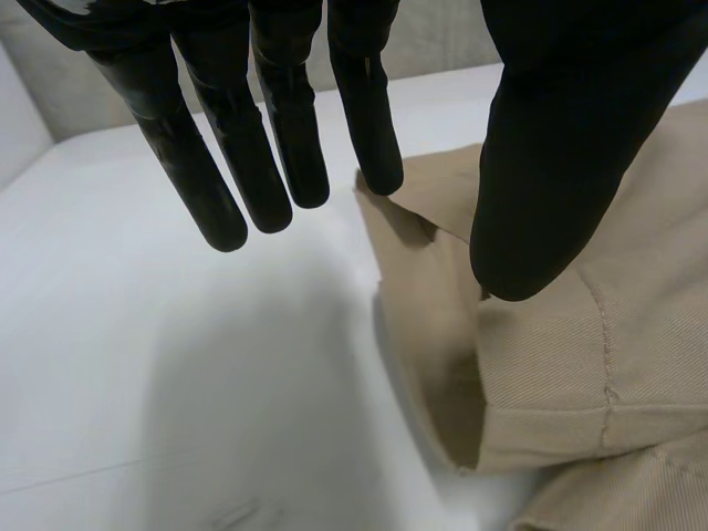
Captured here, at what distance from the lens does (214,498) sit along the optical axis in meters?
0.15

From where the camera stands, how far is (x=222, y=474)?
15.6 cm

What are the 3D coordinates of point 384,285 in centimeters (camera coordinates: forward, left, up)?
(22.6, -1.5, -0.9)

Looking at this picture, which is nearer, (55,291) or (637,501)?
(637,501)

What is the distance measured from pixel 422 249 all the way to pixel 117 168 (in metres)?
0.36

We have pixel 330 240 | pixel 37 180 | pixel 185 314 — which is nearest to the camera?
pixel 185 314

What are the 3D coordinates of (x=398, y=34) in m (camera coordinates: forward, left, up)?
(0.600, -0.061, 0.326)

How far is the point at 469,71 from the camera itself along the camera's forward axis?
2.023 ft

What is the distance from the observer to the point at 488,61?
0.64 m

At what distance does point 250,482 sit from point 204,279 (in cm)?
14.0

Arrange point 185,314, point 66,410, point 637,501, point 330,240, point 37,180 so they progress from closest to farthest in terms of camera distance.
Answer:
point 637,501 → point 66,410 → point 185,314 → point 330,240 → point 37,180

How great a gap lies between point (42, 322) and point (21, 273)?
77 mm

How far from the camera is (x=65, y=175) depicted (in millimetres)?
459

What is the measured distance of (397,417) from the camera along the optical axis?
16.6cm

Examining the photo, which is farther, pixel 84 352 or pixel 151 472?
pixel 84 352

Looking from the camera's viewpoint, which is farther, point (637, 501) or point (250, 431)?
point (250, 431)

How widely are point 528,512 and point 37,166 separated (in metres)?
0.59

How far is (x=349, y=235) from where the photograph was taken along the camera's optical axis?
0.28 meters

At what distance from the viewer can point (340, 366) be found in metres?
0.19

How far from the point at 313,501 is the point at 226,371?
0.08 m

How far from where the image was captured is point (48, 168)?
1.597ft

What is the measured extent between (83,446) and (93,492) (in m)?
0.02

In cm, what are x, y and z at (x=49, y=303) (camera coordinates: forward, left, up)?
(26.1, 18.5, -2.1)
